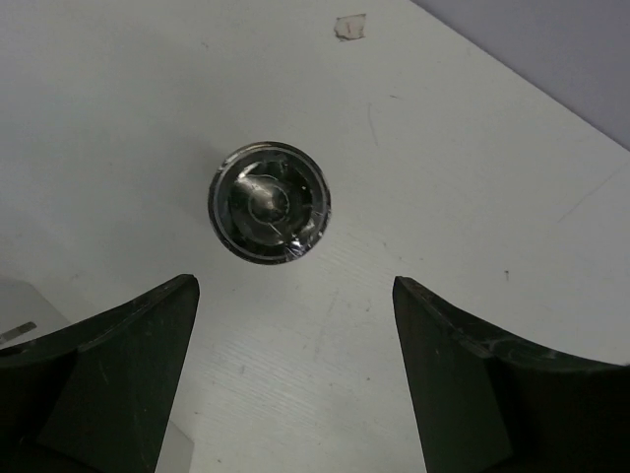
**Depth estimate for the grey-lidded jar at (268, 202), please. Use cm. Roughly is fine. Digits only.**
20

**What's the camera's distance to pixel (386, 230), in cm? Roughly is fine. Digits only.**
34

**Looking at this photo, what's the depth of pixel (58, 164), in cm? Roughly is fine. Digits only.**
30

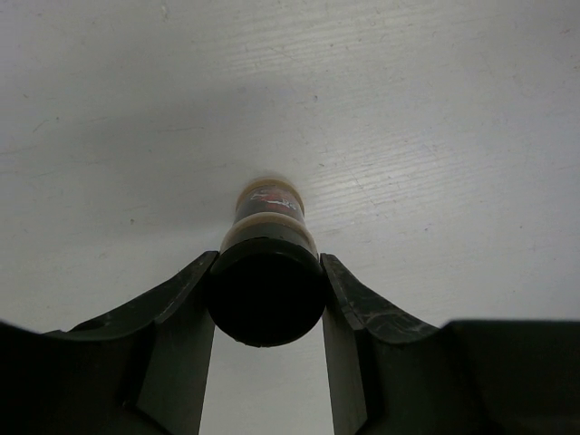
**Depth estimate for pixel (494, 81), please. Use cm. Roughly is fine. Digits only.**
20

**What's the camera's distance to the slim dark yellow-labelled bottle at (267, 204), in cm? Roughly is fine. Digits only.**
16

**Looking at this photo, what's the depth of pixel (93, 183), in cm? Roughly is fine. Digits only.**
21

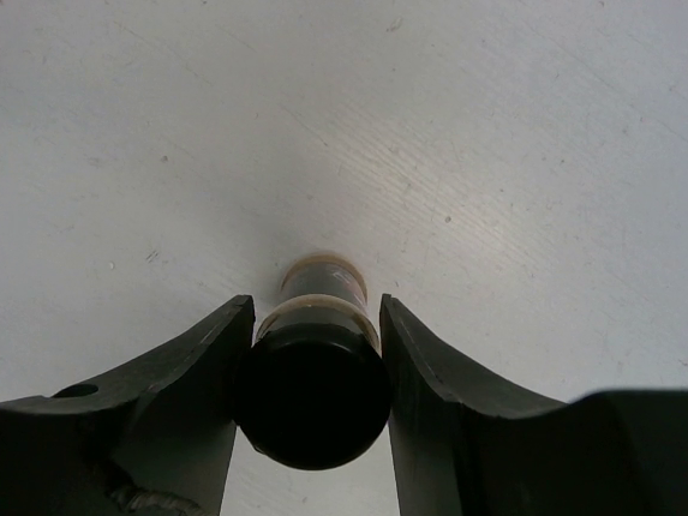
**Depth estimate for the bench at (515, 130), please. Use cm. Roughly is fine. Digits only.**
22

**What's the camera's distance to pixel (168, 197), in cm? Roughly is fine. Digits only.**
21

**Looking at this photo, what's the depth of pixel (423, 435), in cm? Roughly is fine. Digits only.**
8

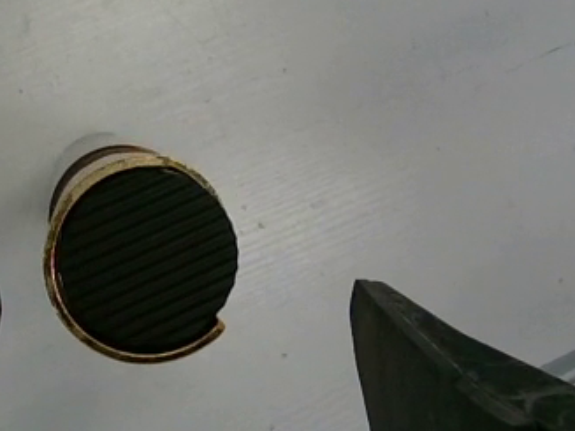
**Depth estimate for pixel (452, 289), please. Use cm. Roughly is fine. Digits only.**
36

**What's the camera's distance to pixel (287, 25), in cm? Roughly is fine. Digits only.**
32

**Looking at this photo, what's the depth of pixel (560, 277), in cm? Roughly is fine. Digits only.**
38

